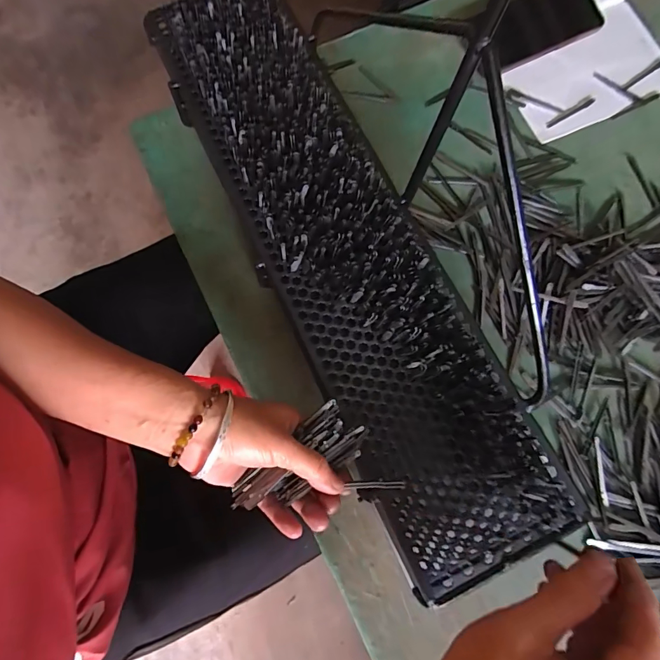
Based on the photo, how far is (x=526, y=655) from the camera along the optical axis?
8.41 inches

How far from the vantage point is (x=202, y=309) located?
56.5 cm

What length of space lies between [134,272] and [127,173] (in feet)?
2.331

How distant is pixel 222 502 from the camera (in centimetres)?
42.3

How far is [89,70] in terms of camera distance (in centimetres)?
117.6

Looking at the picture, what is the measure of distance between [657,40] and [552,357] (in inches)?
17.24

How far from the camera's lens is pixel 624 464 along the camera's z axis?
1.342 ft

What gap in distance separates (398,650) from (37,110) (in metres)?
1.547

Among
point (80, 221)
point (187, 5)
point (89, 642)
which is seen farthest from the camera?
point (80, 221)

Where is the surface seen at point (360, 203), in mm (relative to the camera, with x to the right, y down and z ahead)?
(25, -110, 363)

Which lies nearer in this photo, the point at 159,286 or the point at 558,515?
the point at 558,515

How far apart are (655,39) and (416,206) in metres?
0.393

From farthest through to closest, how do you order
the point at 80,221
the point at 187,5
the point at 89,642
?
the point at 80,221 → the point at 187,5 → the point at 89,642

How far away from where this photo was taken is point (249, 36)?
39.9cm

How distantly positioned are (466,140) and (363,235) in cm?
23.1

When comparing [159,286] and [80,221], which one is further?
[80,221]

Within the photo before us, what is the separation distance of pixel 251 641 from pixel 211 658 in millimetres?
87

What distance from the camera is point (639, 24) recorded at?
1.788ft

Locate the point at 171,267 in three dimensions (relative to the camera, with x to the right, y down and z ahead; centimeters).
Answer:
(-20.5, -8.1, 52.0)

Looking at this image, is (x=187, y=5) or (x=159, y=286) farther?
(x=159, y=286)

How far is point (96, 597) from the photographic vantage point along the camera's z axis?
322 millimetres

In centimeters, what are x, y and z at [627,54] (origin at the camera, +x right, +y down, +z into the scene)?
(36.0, -33.7, 53.4)

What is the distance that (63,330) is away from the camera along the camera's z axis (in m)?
0.276
